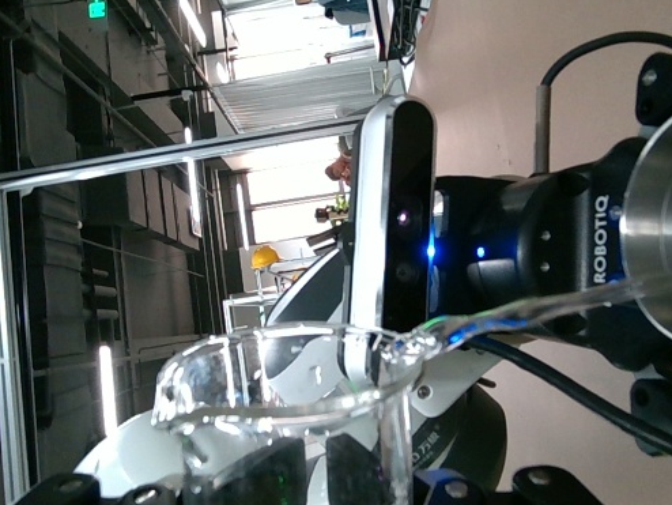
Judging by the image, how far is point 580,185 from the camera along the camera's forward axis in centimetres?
20.5

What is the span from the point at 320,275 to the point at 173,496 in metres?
0.19

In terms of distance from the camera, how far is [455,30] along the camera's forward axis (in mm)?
874

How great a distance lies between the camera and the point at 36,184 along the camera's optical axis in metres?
1.51

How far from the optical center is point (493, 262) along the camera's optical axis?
0.23 m

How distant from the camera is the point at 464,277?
24.6 centimetres

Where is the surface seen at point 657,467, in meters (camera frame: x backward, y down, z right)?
(-0.440, 0.185, 0.277)

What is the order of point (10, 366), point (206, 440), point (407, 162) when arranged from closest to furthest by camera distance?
point (206, 440), point (407, 162), point (10, 366)

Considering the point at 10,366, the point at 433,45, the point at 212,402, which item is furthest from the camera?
the point at 10,366

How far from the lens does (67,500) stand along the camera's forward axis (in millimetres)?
99

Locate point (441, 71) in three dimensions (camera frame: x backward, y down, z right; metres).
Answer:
(-1.023, -0.356, 0.208)

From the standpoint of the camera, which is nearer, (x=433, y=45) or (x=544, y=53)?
(x=544, y=53)

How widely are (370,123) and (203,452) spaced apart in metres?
0.16

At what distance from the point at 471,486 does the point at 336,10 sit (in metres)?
2.84

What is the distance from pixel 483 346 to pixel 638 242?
0.315 ft

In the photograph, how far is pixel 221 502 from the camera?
9.8 cm

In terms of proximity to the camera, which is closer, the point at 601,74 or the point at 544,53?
the point at 601,74

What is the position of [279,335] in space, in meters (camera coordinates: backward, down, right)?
(-0.138, 0.022, -0.015)

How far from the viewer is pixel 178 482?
0.12 meters

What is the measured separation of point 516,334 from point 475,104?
648mm

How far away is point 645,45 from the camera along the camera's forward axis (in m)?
0.36

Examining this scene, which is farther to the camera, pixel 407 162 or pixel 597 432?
pixel 597 432

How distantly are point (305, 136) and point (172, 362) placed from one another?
1.34 m
